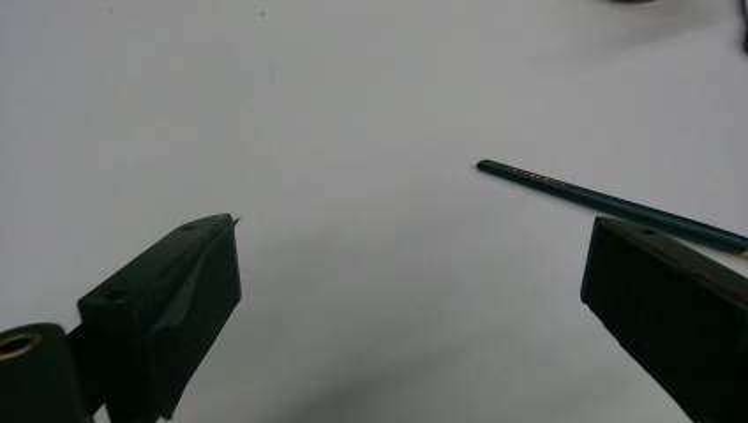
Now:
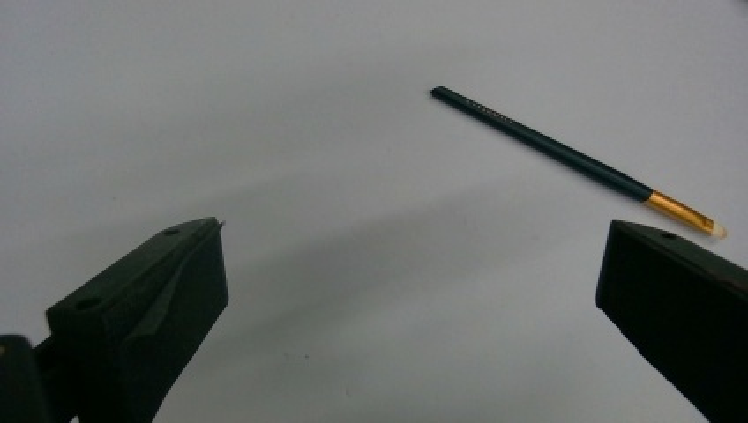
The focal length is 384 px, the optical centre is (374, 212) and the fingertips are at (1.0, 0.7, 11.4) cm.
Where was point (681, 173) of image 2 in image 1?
out of view
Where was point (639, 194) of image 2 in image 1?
[734, 246]
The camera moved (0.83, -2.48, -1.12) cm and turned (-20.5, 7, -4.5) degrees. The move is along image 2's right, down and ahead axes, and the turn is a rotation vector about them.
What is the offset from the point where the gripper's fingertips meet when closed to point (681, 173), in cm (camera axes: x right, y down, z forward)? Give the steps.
In image 1: out of view, so can't triangulate
Depth ≈ 18.5 cm
Right of the camera ≈ 15.0 cm
Down from the camera ≈ -1.9 cm
Offset = (right, down, depth) - fingertips = (15.0, -1.9, 18.5) - (1.0, 0.7, 11.4) = (14.0, -2.6, 7.1) cm
Between the fingers? no
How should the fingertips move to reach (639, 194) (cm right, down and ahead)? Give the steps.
In image 1: (734, 246)
Lens distortion: small
Corrected for the turn = (734, 246) rotated by (20.5, -7, 4.5) degrees = (662, 134)
Parallax in y = 134 - 194 = -60 px
Pixels from centre = 134 - 212 = -78 px
Depth = (focal length · move down - pixels from centre · move ahead) / parallax = (384 · (-2.48) - (-78) · (-1.12)) / (-60) = (-952.32 - 87.36) / (-60) = -1039.68 / (-60) = 17.3 cm
Right of the camera = (x - centre x) · depth / focal length = (639 - 374) · 17.3 / 384 = 11.9 cm
Down from the camera = (y - centre y) · depth / focal length = (194 - 212) · 17.3 / 384 = -0.8 cm
Offset = (right, down, depth) - fingertips = (11.9, -0.8, 17.3) - (1.0, 0.7, 11.4) = (10.9, -1.5, 5.9) cm
Between the fingers? no
